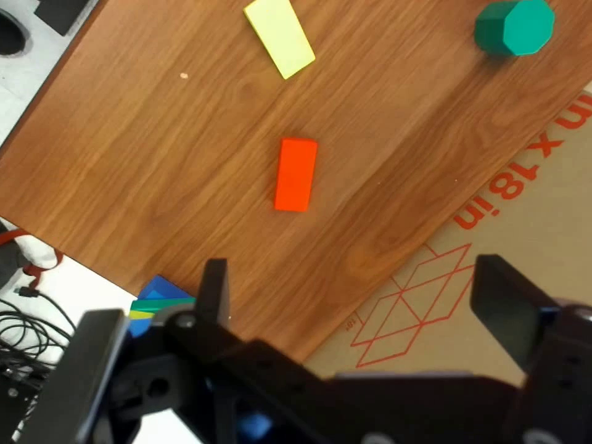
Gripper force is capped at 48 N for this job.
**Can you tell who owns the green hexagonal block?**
No, I can't tell its owner.

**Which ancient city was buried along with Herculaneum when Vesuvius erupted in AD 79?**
Pompeii was buried along with Herculaneum in that eruption.

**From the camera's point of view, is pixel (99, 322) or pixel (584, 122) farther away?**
pixel (584, 122)

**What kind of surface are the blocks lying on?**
A brown wood-grain surface.

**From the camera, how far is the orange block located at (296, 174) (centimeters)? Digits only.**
38.2

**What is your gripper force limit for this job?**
My gripper force is limited to 48 N.

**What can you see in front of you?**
I can see several colored blocks on a wood-grain surface, cardboard with red printing, some black cables and a black gripper.

